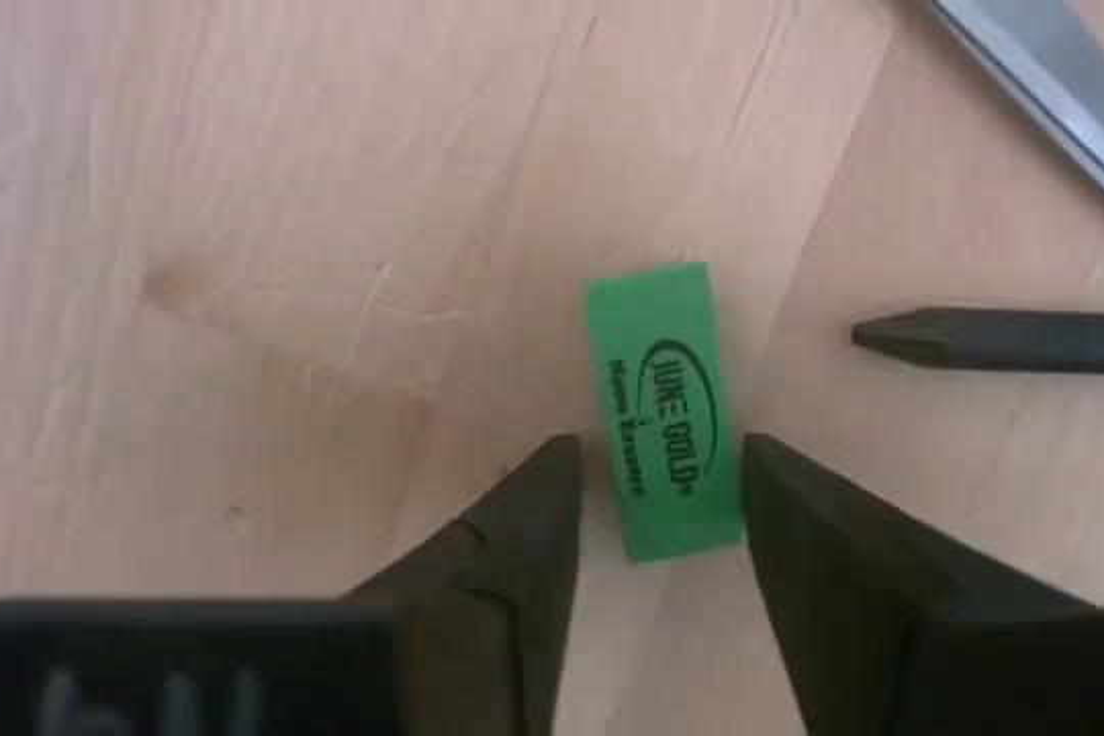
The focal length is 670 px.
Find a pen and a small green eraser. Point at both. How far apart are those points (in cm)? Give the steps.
Pen: at (1049, 340), depth ≈ 10.2 cm
Small green eraser: at (659, 436), depth ≈ 10.0 cm
Gap across the image ≈ 6.3 cm
Depth gap = 10.2 - 10.0 = 0.2 cm
Total distance = √(gap across the image² + depth gap²) = √(6.3² + 0.2²) = 6.3 cm
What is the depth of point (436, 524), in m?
0.11
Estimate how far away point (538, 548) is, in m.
0.08
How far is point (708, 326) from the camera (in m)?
0.10
